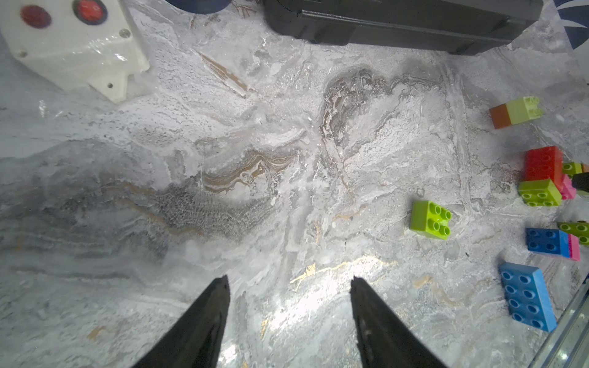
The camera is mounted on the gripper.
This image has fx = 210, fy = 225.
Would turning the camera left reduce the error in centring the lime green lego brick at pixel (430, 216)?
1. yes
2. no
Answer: 2
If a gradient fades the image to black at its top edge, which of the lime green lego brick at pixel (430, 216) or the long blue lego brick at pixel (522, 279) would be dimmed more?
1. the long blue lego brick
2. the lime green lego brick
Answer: 2
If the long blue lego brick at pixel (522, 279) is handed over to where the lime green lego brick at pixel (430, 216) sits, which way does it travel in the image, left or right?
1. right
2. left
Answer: 2
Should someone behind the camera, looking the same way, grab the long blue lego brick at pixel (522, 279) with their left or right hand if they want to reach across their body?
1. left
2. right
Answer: 1
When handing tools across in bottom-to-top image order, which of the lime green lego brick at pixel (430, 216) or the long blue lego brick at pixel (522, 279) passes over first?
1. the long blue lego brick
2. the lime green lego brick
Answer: 1
